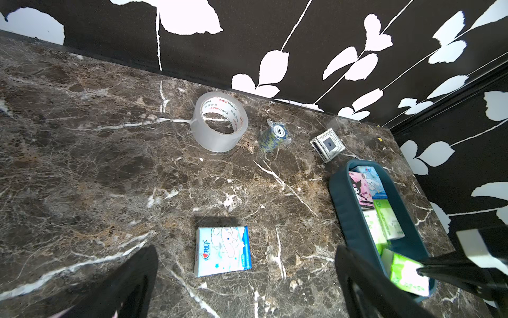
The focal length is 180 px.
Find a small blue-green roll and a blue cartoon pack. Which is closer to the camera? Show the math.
Small blue-green roll: pixel (272, 137), depth ≈ 34.8 cm
Blue cartoon pack: pixel (223, 247), depth ≈ 23.9 cm
Compare the depths: 23.9 < 34.8
Answer: blue cartoon pack
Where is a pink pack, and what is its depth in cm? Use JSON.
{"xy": [357, 178], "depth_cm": 38.2}
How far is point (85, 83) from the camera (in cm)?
28.4
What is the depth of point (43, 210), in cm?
20.2
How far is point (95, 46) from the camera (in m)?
0.325
